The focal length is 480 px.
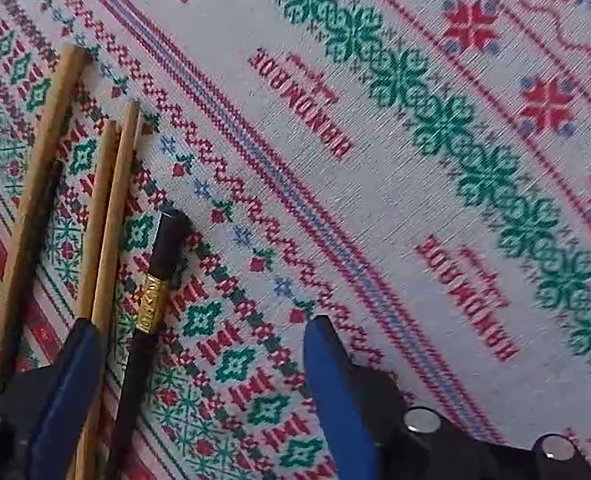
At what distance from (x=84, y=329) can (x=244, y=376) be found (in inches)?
2.26

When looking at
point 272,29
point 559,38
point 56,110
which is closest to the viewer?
point 559,38

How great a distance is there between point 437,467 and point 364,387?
2.6 cm

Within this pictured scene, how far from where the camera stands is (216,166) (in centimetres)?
14.1

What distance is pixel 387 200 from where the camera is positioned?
0.416ft

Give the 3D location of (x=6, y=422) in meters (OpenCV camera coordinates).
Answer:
(-0.051, 0.034, 0.071)

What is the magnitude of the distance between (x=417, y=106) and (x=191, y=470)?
141 millimetres

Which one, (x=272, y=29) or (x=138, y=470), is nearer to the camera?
(x=272, y=29)

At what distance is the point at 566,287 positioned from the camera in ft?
0.370

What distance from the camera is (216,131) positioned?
140mm

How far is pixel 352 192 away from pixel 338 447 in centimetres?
6.7

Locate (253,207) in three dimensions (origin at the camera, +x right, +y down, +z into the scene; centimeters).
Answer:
(-1.2, -1.0, 14.0)

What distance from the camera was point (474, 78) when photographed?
115 millimetres

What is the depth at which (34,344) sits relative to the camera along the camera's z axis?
17.8 centimetres

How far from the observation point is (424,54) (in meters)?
0.118

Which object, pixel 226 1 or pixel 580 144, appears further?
pixel 226 1

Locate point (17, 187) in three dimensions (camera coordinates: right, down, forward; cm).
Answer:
(-11.3, -2.1, 17.2)

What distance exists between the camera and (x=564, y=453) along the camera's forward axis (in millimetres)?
74

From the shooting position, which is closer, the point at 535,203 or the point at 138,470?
the point at 535,203

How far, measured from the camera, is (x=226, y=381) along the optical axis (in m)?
0.148

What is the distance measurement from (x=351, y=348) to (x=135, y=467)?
0.102 m

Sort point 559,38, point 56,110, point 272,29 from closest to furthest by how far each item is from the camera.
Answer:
point 559,38 < point 272,29 < point 56,110
